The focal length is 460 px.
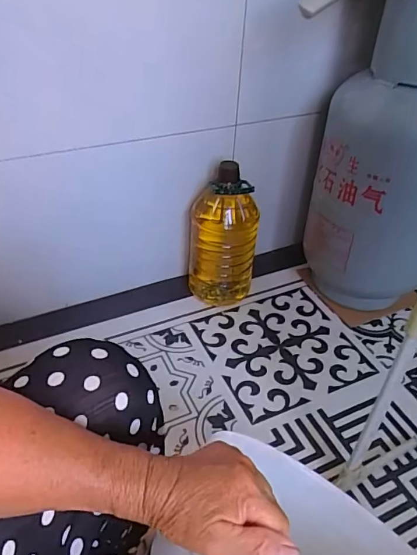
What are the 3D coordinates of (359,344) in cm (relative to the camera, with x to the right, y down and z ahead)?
(34.9, 15.5, 107.6)

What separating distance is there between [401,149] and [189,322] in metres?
0.592

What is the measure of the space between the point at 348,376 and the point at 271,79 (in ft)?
2.215

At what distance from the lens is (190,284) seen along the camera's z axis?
3.919 feet

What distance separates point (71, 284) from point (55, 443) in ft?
2.902

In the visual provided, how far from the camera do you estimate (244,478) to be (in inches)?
12.94

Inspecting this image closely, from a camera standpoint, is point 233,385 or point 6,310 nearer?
point 233,385

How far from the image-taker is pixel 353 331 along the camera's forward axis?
1112 millimetres

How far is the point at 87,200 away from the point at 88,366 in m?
0.676

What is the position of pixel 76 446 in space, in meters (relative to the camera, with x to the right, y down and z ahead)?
(-0.094, 0.121, 0.329)

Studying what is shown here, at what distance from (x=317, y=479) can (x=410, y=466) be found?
1.231ft

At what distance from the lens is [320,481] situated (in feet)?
1.869

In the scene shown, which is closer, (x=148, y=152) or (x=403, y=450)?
(x=403, y=450)

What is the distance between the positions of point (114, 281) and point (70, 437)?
877mm

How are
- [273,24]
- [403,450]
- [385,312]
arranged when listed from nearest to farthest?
[403,450] < [273,24] < [385,312]

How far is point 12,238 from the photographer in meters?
1.015

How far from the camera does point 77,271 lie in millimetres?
1150

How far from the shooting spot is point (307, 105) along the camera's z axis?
106.2 cm

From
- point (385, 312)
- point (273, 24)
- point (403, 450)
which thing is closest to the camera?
point (403, 450)

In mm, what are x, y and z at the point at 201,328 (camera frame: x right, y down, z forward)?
(-18, 122, 1109)

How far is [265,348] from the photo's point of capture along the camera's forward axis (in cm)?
106.1

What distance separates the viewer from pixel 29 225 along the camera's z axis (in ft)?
3.317

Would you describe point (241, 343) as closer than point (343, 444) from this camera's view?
No
